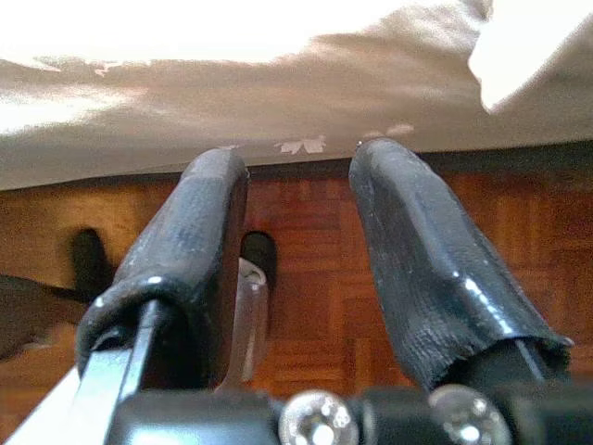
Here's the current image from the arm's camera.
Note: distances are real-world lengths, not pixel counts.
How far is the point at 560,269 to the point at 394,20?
Roughly 0.692 metres
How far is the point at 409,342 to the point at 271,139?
Roughly 0.245 metres
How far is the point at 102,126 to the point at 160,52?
Roughly 0.078 metres
